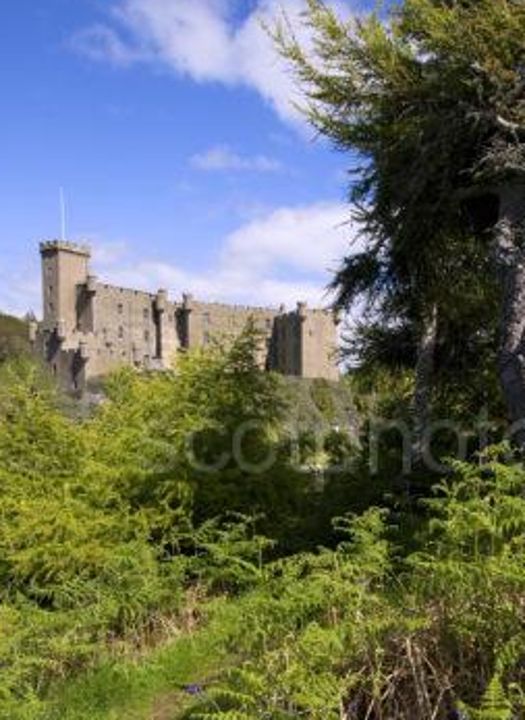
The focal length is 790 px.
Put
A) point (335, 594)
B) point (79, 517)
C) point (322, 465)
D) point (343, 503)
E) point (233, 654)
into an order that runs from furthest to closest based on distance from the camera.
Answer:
1. point (322, 465)
2. point (343, 503)
3. point (79, 517)
4. point (233, 654)
5. point (335, 594)

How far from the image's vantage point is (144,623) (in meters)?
7.31

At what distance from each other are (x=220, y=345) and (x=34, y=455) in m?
3.07

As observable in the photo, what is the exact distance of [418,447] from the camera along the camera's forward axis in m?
11.0

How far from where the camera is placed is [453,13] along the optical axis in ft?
25.8

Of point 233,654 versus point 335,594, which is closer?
point 335,594

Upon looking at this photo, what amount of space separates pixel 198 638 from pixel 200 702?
1.53 metres

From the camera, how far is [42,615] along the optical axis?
725 centimetres

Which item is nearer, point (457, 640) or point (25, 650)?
point (457, 640)

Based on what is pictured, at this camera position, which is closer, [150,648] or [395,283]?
[150,648]

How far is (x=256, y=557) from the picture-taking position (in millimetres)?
9021

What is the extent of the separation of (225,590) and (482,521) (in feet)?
16.1

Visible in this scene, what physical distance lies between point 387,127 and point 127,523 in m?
5.36

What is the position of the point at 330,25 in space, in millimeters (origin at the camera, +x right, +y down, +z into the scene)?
(745, -3475, 8704)

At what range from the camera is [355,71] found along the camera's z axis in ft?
29.3

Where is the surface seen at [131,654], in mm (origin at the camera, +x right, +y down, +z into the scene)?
(-1127, 2542, 6711)

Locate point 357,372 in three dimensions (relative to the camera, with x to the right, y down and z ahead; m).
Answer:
(1.54, 0.21, 12.64)

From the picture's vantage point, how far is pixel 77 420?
11950 millimetres

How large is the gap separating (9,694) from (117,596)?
211 cm

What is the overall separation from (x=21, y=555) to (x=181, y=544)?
7.00ft

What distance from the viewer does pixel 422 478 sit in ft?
35.4

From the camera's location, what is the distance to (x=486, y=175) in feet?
28.8

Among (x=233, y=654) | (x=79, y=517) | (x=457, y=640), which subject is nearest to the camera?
(x=457, y=640)
